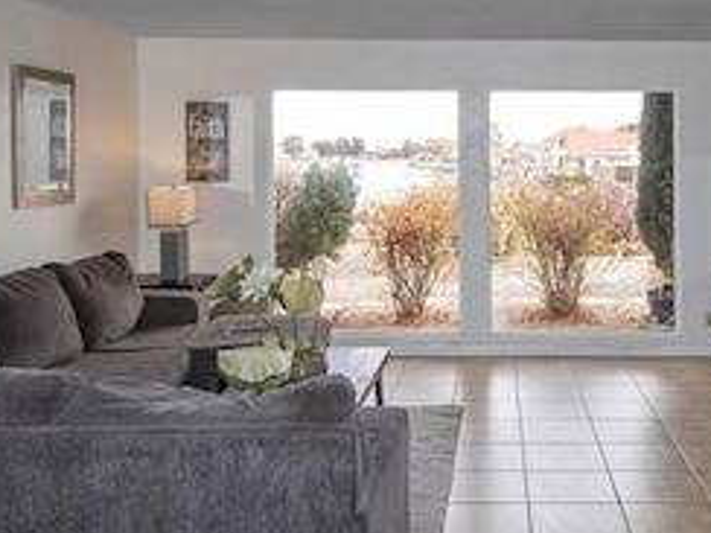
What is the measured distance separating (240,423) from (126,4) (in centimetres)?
380

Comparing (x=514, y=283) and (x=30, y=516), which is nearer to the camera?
(x=30, y=516)

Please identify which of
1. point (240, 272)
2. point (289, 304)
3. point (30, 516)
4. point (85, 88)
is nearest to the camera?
point (30, 516)

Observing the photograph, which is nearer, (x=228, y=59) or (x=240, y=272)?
(x=240, y=272)

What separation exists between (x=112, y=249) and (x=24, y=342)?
7.94 ft

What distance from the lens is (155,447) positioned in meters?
2.80

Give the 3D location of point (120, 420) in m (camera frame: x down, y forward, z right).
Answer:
(0.37, 2.86, -0.57)

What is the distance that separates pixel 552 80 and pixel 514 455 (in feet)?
10.6

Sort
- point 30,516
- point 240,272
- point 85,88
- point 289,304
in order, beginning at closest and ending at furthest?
point 30,516
point 289,304
point 240,272
point 85,88

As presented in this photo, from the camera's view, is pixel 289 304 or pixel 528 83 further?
pixel 528 83

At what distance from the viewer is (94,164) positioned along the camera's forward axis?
7180 millimetres

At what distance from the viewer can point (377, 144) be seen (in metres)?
7.74

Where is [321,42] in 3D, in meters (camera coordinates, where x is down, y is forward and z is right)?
(-1.63, 7.67, -0.24)

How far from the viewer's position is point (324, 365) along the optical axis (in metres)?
5.16

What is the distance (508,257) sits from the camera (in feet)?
25.3

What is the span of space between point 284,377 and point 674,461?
2.65 metres

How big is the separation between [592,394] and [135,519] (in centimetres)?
415

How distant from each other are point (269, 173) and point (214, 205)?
0.47 m

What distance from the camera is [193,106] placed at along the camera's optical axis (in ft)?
25.9

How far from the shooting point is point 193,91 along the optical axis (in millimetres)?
7870

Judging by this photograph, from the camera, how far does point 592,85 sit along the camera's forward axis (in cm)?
741

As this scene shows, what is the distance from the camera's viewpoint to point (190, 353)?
554cm

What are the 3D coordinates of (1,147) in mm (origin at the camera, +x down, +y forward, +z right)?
(-643, 5827, -1808)
